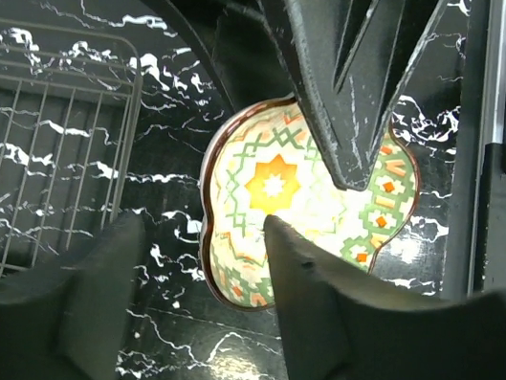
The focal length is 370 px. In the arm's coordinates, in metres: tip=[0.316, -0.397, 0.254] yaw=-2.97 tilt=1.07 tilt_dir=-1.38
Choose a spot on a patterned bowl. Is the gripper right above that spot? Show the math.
Patterned bowl: at (264, 167)
Going straight down, the gripper lands at: (202, 222)
Error right in the image ~ 0.025 m
Error up in the image ~ 0.023 m
Image right, in the arm's axes = (cos(yaw), sin(yaw)) = (cos(-2.97), sin(-2.97)) = (-0.985, -0.171)
Image up, in the arm's axes = (-sin(yaw), cos(yaw)) = (0.171, -0.985)
Move = error right * image right + error up * image up = 0.025 * (-0.985, -0.171) + 0.023 * (0.171, -0.985) = (-0.021, -0.027) m
Goal = tip + move = (0.316, -0.397) + (-0.021, -0.027) = (0.295, -0.424) m
Distance to move = sqrt((-0.021)**2 + (-0.027)**2) = 0.034 m
Lined up (within 0.02 m)? 0.034 >= 0.02, so no
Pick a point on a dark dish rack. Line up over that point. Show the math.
Dark dish rack: at (19, 110)
Going straight down, the gripper lands at: (202, 222)
Error right in the image ~ -0.217 m
Error up in the image ~ 0.140 m
Image right, in the arm's axes = (cos(yaw), sin(yaw)) = (cos(-2.97), sin(-2.97)) = (-0.985, -0.171)
Image up, in the arm's axes = (-sin(yaw), cos(yaw)) = (0.171, -0.985)
Move = error right * image right + error up * image up = -0.217 * (-0.985, -0.171) + 0.140 * (0.171, -0.985) = (0.238, -0.101) m
Goal = tip + move = (0.316, -0.397) + (0.238, -0.101) = (0.554, -0.498) m
Distance to move = sqrt(0.238**2 + (-0.101)**2) = 0.259 m
Already lined up (within 0.02 m)? 0.259 >= 0.02, so no
